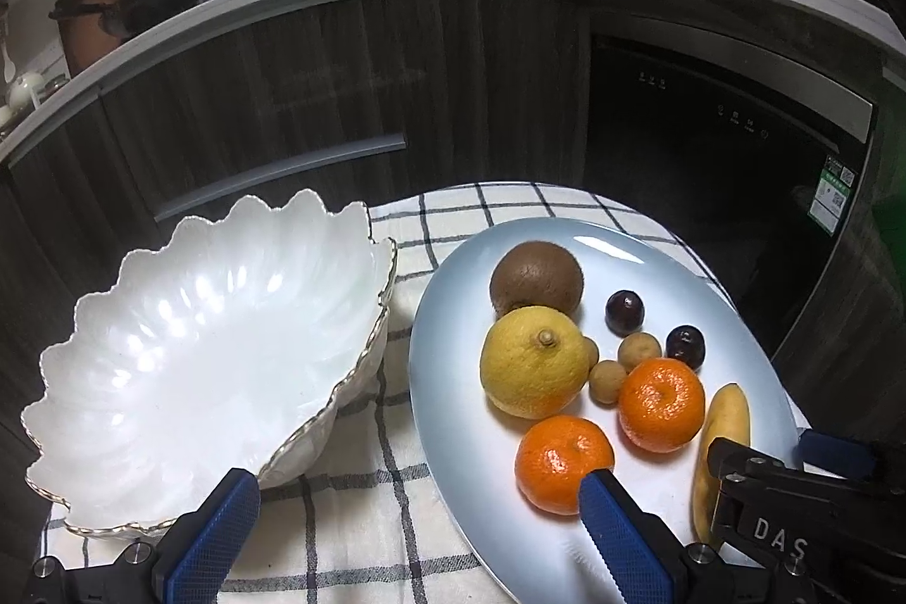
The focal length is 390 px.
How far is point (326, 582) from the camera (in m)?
0.165
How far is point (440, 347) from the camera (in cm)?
23.4
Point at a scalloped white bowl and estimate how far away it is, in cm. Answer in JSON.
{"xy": [225, 349], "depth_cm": 27.3}
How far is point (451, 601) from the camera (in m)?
0.154
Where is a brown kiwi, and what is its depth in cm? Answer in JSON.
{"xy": [537, 272], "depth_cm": 21.4}
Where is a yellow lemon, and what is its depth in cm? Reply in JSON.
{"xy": [534, 358], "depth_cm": 16.4}
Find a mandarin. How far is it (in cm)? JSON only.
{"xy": [562, 446], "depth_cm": 15.6}
